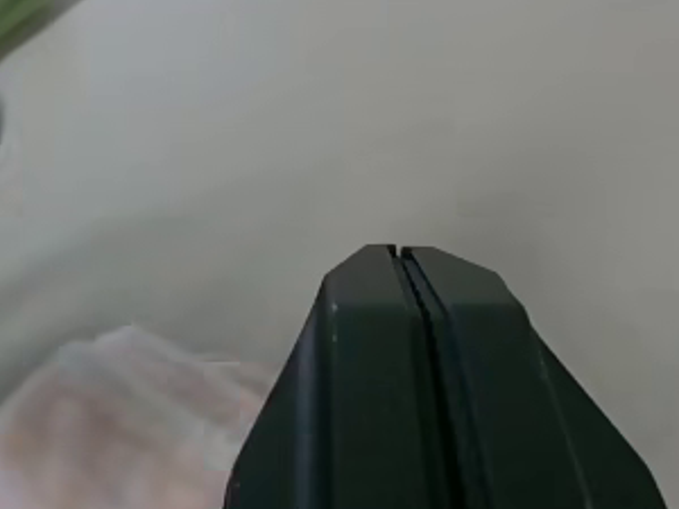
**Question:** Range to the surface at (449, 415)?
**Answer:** Roughly 6.9 centimeters from the viewpoint.

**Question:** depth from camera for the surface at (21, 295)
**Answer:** Approximately 31.4 centimeters.

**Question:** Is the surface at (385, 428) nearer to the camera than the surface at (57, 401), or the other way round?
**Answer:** The surface at (385, 428) sits closer.

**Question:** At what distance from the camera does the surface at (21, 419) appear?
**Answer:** Around 24.8 centimeters.

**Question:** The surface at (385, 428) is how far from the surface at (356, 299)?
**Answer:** approx 1.5 centimeters

